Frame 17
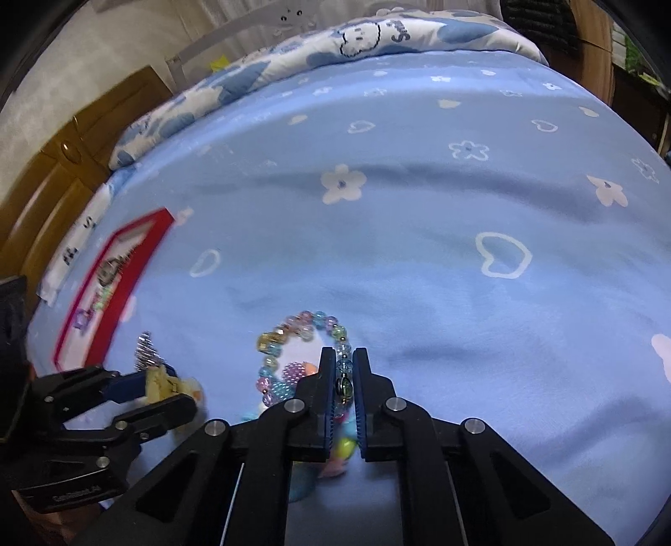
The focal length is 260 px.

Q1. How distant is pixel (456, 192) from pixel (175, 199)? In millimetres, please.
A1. 429 mm

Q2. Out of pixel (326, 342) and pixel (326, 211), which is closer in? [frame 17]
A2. pixel (326, 342)

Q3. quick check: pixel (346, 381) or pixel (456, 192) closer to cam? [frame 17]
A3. pixel (346, 381)

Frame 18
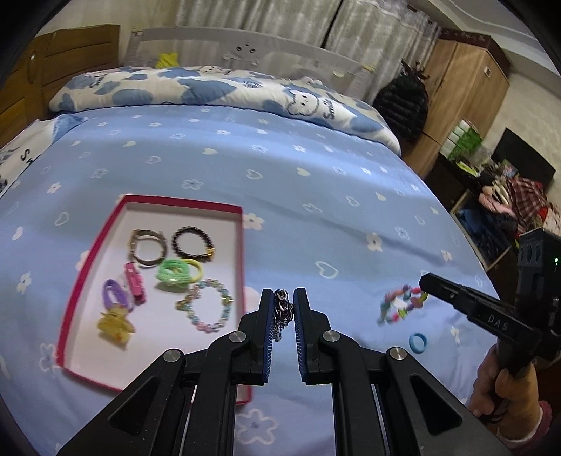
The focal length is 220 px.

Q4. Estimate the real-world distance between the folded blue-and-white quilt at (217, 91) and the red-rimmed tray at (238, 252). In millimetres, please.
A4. 853 mm

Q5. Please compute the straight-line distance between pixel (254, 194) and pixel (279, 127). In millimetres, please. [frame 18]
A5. 497 mm

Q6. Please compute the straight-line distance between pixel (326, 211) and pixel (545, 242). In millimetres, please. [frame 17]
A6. 171 mm

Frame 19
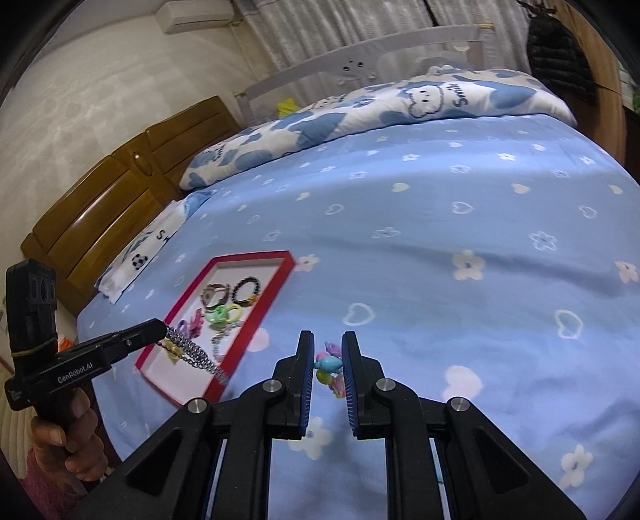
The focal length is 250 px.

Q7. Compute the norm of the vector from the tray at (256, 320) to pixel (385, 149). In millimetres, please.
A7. 604 mm

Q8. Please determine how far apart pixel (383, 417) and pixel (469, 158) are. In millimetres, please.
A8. 587 mm

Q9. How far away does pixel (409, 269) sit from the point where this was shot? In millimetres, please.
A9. 306 mm

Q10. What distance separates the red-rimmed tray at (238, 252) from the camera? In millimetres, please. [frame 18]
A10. 320 mm

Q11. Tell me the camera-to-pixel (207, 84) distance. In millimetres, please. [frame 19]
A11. 1386 mm

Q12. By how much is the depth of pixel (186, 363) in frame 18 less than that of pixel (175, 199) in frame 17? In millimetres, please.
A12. 300 mm

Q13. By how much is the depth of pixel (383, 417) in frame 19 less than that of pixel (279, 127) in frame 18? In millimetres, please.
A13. 715 mm

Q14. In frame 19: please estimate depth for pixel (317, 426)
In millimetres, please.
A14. 200 mm

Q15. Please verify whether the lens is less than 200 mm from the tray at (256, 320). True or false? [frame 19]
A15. false

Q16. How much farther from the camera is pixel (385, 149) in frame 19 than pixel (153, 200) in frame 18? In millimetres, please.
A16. 321 mm

